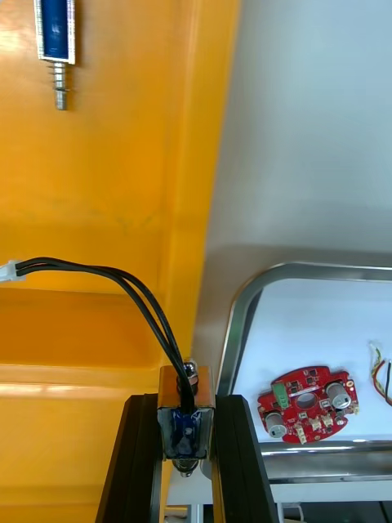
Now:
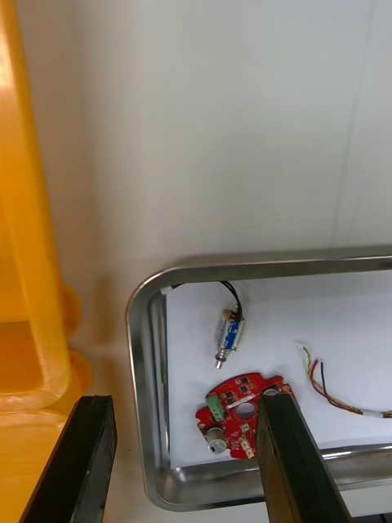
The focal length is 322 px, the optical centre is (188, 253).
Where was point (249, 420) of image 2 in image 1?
[308, 409]
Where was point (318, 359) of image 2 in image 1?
[385, 360]
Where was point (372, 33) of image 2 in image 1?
out of view
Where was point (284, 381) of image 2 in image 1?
[349, 376]
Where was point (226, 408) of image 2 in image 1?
[289, 396]
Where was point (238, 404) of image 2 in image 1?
[300, 393]
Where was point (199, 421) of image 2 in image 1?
[260, 405]
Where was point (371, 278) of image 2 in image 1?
out of view
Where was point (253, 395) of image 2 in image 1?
[317, 386]
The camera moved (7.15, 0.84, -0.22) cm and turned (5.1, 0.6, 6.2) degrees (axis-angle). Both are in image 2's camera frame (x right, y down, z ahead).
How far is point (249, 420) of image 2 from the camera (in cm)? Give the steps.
Match in image 1: (308, 409)
Lens distortion: small
Corrected for the turn = (308, 409) rotated by (-5.1, -0.6, -6.2) degrees = (328, 431)
Disparity in x = 328 − 249 = 79 px
Pixels from centre = 328 − 188 = 140 px
Depth = (focal length × move right − pixels from centre × move ahead) ÷ disparity = (322 × 7.15 − 140 × (-0.22)) ÷ 79 = (2302.3 − (-30.8)) ÷ 79 = 2333.1 ÷ 79 = 29.5 cm
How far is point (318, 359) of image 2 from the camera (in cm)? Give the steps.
Match in image 1: (385, 360)
Lens distortion: small
Corrected for the turn = (385, 360) rotated by (-5.1, -0.6, -6.2) degrees = (399, 369)
Disparity in x = 399 − 318 = 81 px
Pixels from centre = 399 − 188 = 211 px
Depth = (focal length × move right − pixels from centre × move ahead) ÷ disparity = (322 × 7.15 − 211 × (-0.22)) ÷ 81 = (2302.3 − (-46.42)) ÷ 81 = 2348.72 ÷ 81 = 29.0 cm
